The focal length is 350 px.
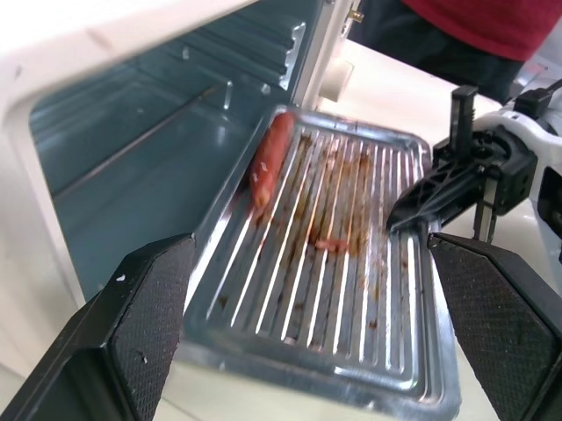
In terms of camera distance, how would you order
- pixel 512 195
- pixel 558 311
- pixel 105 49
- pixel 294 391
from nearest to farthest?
pixel 558 311, pixel 105 49, pixel 294 391, pixel 512 195

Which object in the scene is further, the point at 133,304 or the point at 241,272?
the point at 241,272

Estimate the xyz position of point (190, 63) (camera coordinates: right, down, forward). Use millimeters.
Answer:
(-83, -137, 318)

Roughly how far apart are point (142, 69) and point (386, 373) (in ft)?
1.038

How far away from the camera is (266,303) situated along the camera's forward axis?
0.185 m

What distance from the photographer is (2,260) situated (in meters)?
0.091

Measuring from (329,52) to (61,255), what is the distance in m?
0.257

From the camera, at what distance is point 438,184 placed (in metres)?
0.222

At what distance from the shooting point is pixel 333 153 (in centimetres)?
28.3

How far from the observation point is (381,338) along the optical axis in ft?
0.593

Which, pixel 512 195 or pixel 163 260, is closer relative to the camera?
pixel 163 260

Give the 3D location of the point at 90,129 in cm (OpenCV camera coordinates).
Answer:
(-15.3, -6.7, 27.6)

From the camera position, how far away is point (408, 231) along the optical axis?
0.754 feet

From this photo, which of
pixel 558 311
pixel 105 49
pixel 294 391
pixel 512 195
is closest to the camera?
pixel 558 311

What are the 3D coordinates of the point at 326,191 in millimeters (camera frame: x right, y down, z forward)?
(33, -15, 251)

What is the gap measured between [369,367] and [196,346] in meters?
0.084

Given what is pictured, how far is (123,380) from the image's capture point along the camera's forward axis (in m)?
0.060

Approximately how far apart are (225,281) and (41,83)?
133 millimetres

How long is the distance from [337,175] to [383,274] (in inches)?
3.48

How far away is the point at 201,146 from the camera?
12.20 inches

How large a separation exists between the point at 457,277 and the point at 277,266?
0.125m

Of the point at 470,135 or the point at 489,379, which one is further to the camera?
the point at 470,135

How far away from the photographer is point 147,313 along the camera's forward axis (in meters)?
0.070
